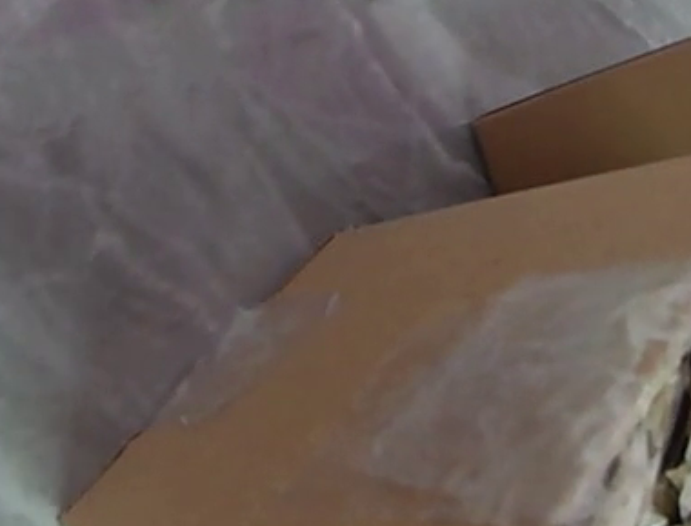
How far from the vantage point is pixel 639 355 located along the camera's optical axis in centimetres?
10.6

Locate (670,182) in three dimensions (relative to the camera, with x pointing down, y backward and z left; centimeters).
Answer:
(-1.6, -14.3, -6.5)

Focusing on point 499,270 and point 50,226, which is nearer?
point 499,270

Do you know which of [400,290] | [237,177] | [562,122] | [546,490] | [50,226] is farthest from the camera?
[562,122]

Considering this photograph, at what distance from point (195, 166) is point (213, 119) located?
1.8cm

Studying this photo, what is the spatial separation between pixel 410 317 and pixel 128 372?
3.89 inches

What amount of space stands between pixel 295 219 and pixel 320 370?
9.7 centimetres

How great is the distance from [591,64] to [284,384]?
27.4 cm

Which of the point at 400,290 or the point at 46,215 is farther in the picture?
the point at 46,215

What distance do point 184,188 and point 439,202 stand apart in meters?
0.11

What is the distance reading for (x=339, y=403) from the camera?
0.15 m

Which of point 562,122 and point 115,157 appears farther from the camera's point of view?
point 562,122

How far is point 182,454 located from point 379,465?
78 mm

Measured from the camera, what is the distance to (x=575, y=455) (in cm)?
9.6

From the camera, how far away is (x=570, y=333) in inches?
4.82

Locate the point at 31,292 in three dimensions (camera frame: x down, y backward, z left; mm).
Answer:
(8, -209, 91)

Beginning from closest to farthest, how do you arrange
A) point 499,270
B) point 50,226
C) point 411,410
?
1. point 411,410
2. point 499,270
3. point 50,226

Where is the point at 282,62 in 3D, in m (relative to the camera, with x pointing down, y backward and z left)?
(-0.071, -0.268, 0.023)

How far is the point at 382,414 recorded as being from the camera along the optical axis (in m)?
0.14

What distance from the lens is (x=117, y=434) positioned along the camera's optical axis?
0.22 m

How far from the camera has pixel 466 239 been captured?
7.30 inches

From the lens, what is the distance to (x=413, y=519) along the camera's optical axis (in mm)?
107

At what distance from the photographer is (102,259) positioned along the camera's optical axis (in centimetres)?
22.3
